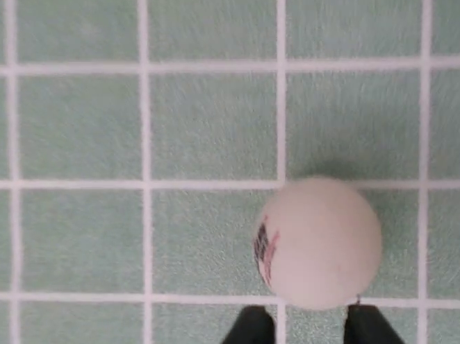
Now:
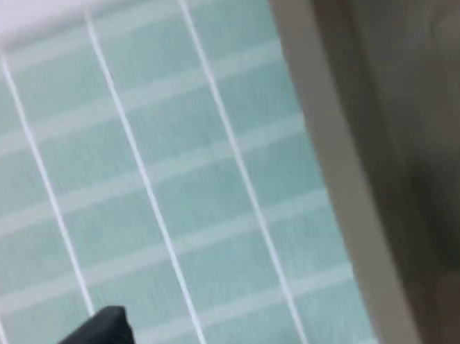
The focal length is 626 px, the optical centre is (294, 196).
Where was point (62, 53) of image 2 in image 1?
out of view
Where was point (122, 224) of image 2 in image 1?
out of view
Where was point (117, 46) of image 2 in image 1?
out of view
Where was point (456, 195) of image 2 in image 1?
out of view
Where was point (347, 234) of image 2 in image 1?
out of view
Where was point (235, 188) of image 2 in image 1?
out of view
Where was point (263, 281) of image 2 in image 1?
out of view
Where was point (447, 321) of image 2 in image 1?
out of view
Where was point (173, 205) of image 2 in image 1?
out of view
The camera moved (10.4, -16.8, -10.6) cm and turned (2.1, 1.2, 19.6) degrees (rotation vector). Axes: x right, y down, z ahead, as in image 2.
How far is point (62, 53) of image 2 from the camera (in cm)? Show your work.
Match in image 1: out of view, so can't triangulate
Estimated depth ≈ 31.2 cm
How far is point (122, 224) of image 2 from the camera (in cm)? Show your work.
Match in image 1: out of view, so can't triangulate
Estimated depth ≈ 30.7 cm
